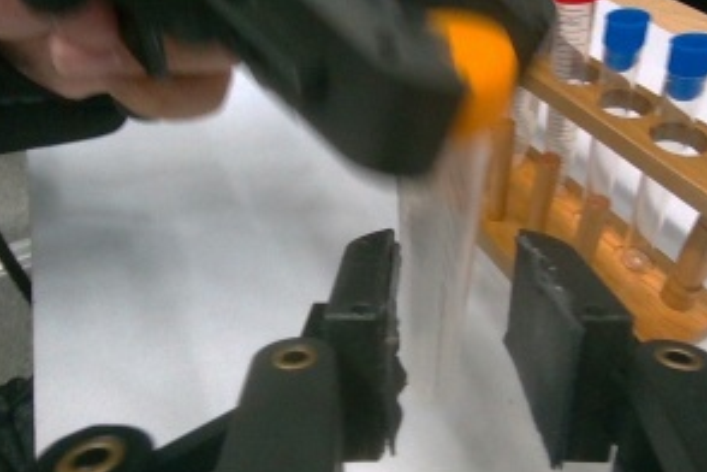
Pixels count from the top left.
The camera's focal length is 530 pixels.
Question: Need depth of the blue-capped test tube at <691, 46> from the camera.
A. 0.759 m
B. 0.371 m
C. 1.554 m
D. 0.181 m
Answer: D. 0.181 m

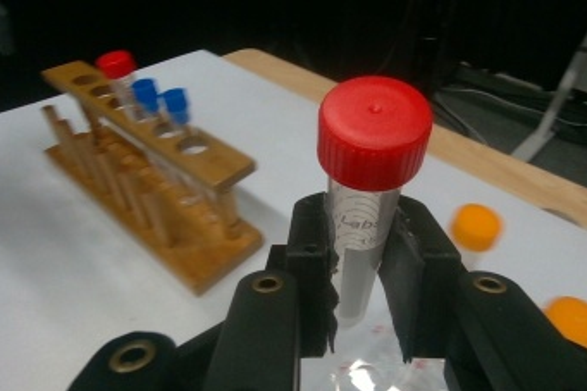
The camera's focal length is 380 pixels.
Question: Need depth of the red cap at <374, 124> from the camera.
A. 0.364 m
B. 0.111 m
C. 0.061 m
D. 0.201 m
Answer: C. 0.061 m

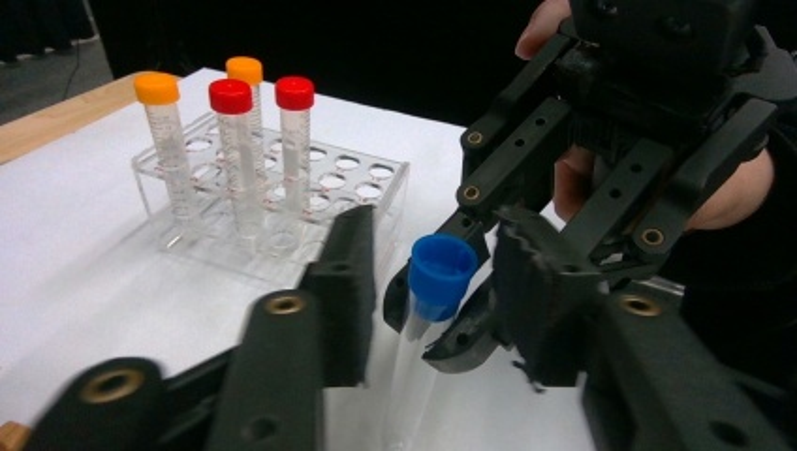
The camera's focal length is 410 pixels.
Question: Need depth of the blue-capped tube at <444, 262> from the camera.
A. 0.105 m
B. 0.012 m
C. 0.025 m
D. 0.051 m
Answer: A. 0.105 m

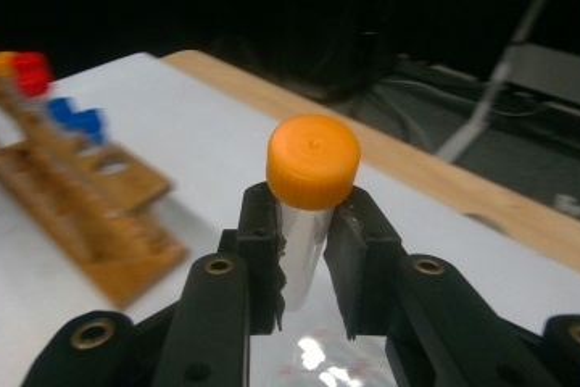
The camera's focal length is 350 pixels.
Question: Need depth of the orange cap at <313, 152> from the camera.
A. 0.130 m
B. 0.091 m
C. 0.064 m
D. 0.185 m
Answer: C. 0.064 m

